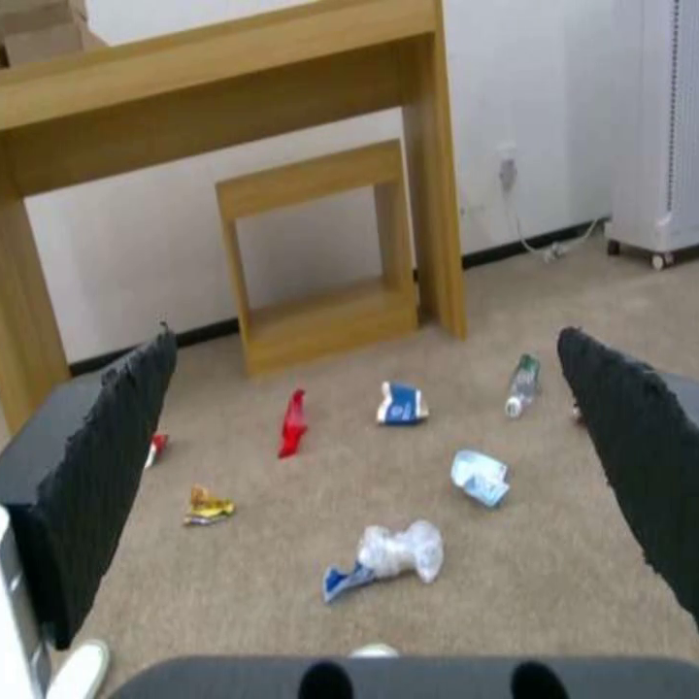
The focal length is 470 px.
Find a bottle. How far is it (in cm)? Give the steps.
Pixel: (523, 386)
Edge pixels: (517, 417), (531, 355)
Apparent span = sqrt((531 - 517)**2 + (417 - 355)**2) = 64 px
Real span ~ 14.4 cm
Depth = focal length * real span / apparent span = 470 * 14.4 / 64 = 105.8 cm
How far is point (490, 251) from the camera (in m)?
2.045
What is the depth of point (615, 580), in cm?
64.8
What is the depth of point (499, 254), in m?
2.052
